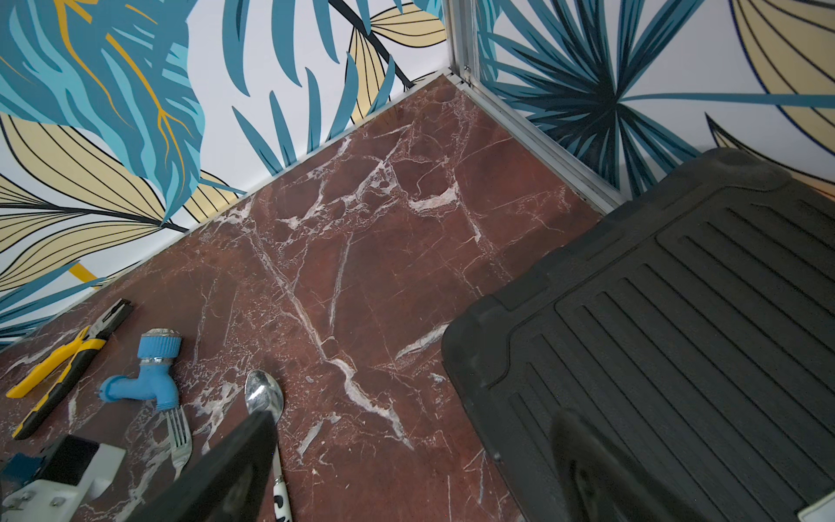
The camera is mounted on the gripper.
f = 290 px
<question>Teleop check — nudging the hand 9 centimetres forward, would it still be short of the blue plastic tap @ (144, 384)? (yes/no)</question>
<answer>Yes</answer>
<question>gripper has to go left to reach the blue plastic tap @ (144, 384)? (yes/no)</question>
<answer>Yes</answer>
<question>Let me know the depth of the black ribbed case @ (677, 338).</question>
<answer>17.8 centimetres</answer>
<question>Do we move right or left to line up with the black ribbed case @ (677, 338)?</question>
<answer>Right</answer>
